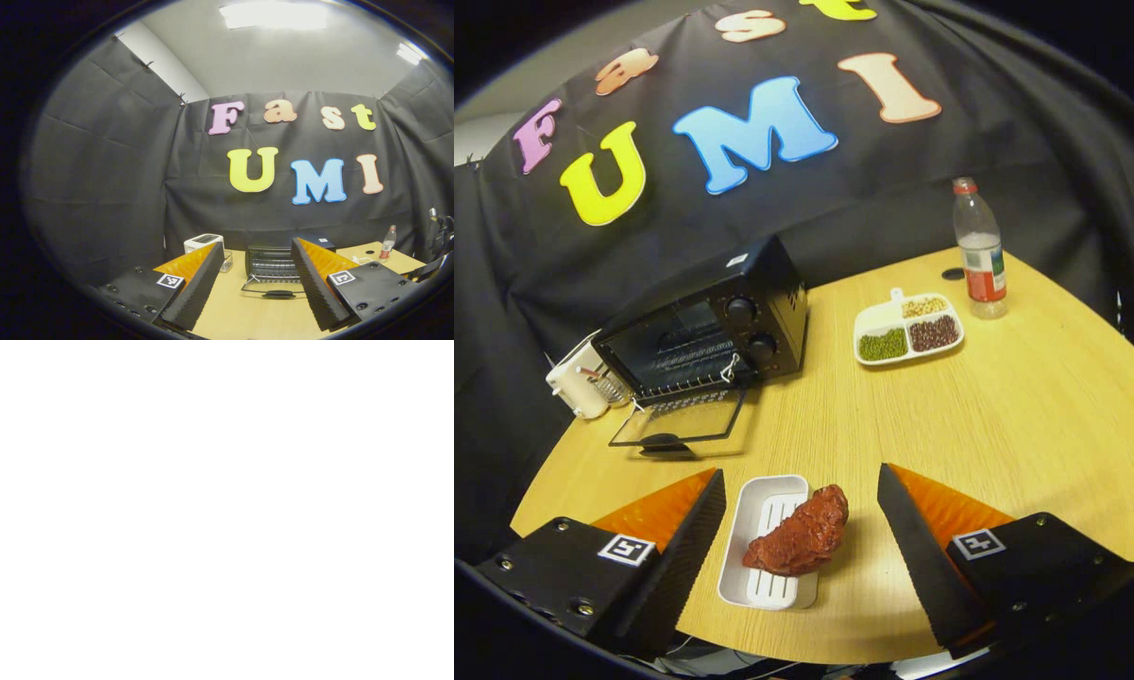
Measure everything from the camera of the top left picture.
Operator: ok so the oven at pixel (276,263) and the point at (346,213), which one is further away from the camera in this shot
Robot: The point at (346,213)
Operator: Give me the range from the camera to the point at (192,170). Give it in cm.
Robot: 116.0 centimetres
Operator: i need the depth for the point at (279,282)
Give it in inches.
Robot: 17.5 inches
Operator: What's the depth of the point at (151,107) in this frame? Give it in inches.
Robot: 43.6 inches
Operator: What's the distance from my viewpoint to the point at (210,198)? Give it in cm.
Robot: 104.5 centimetres
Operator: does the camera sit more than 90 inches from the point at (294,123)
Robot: No
